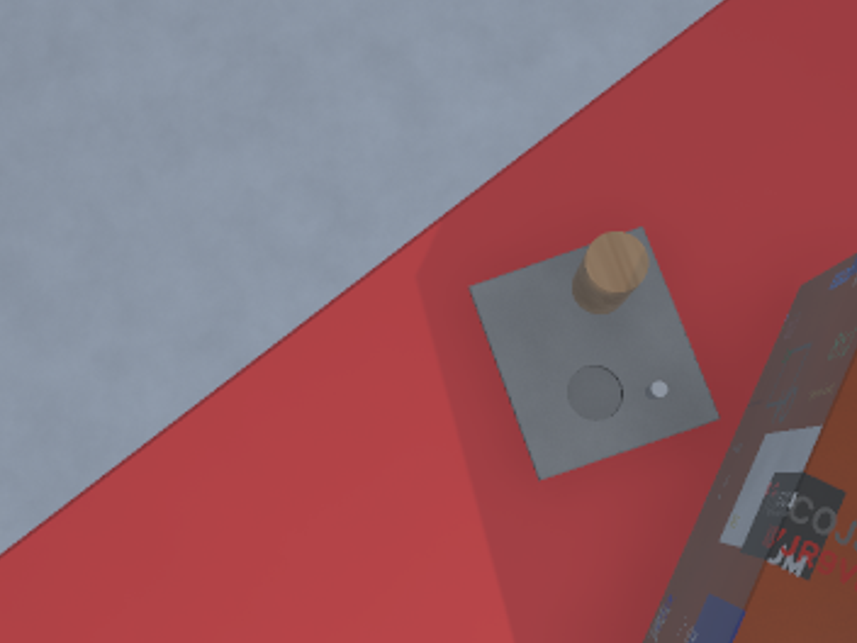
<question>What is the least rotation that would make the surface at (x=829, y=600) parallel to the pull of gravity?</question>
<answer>about 90°</answer>
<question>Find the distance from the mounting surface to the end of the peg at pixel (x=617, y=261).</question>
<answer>about 6.1 centimetres</answer>
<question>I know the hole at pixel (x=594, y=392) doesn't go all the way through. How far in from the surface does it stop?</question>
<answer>about 0.5 centimetres</answer>
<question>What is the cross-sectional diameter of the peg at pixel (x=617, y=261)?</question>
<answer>about 2.1 centimetres</answer>
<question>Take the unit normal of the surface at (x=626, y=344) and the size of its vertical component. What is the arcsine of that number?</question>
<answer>about 90°</answer>
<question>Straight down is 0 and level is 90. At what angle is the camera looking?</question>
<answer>about 7°</answer>
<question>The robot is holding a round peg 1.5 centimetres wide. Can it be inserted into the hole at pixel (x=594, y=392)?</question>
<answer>yes</answer>
